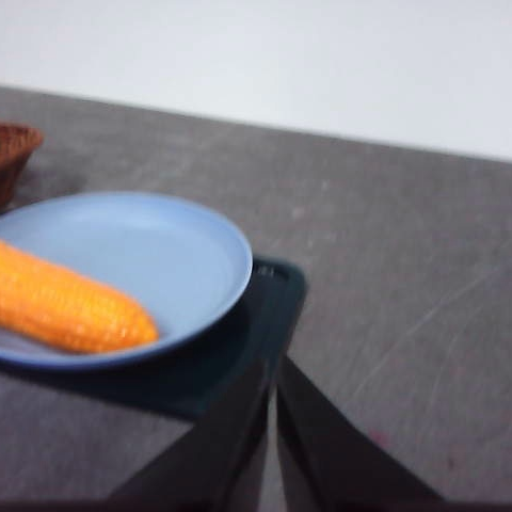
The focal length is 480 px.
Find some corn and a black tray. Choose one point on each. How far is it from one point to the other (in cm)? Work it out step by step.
Corn: at (34, 298), depth ≈ 26.2 cm
Black tray: at (179, 383), depth ≈ 27.0 cm
Gap across the image ≈ 9.1 cm
Depth gap = 27.0 − 26.2 = 0.8 cm
Straight-line distance = √(gap across the image² + depth gap²) = √(9.1² + 0.8²) = 9.1 cm
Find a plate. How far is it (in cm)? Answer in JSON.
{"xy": [165, 250], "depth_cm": 37.7}
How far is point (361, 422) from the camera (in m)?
0.259
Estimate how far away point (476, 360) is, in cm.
30.9
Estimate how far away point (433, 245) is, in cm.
43.2
